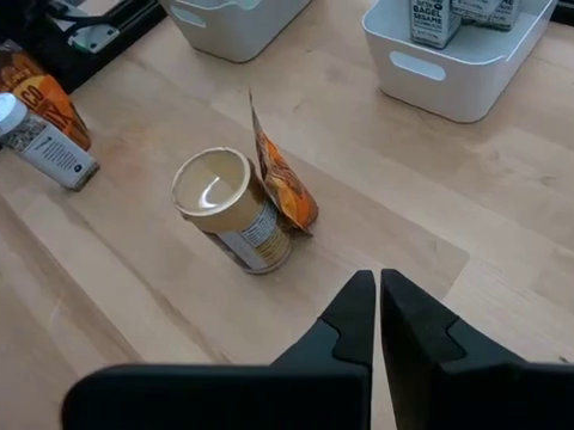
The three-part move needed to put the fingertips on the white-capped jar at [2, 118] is 320 mm left, 17 mm up and 266 mm forward.
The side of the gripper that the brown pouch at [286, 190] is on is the left.
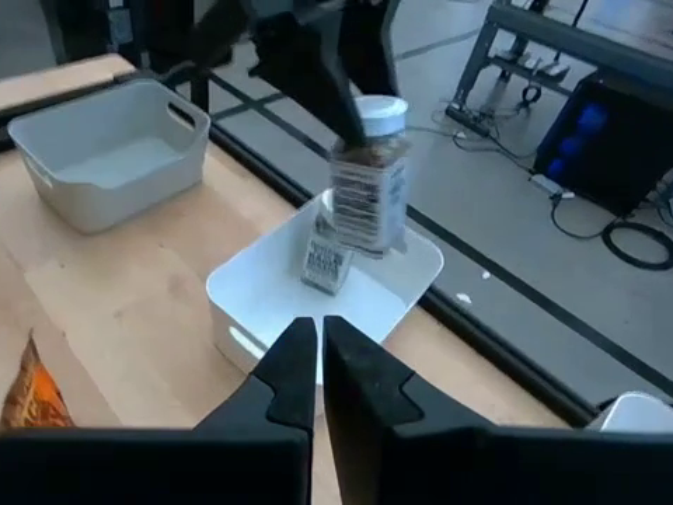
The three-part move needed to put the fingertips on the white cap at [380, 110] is 55 mm right, 41 mm up and 198 mm forward.
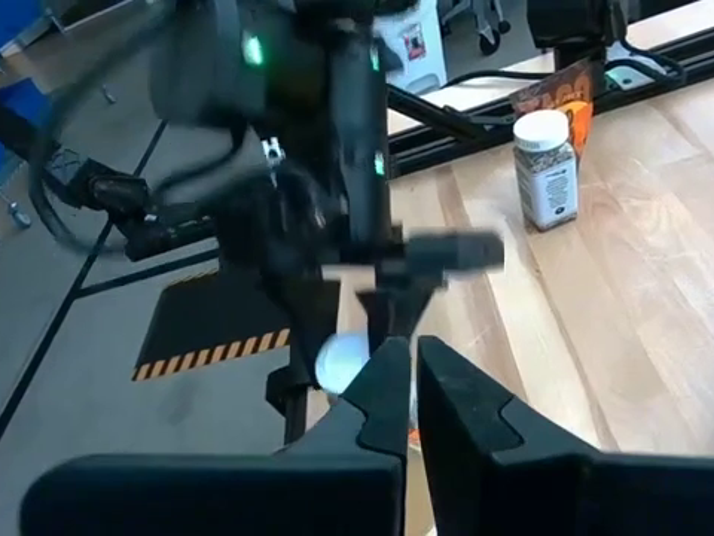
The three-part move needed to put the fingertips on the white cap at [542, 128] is 140 mm right, 25 mm up and 330 mm forward.
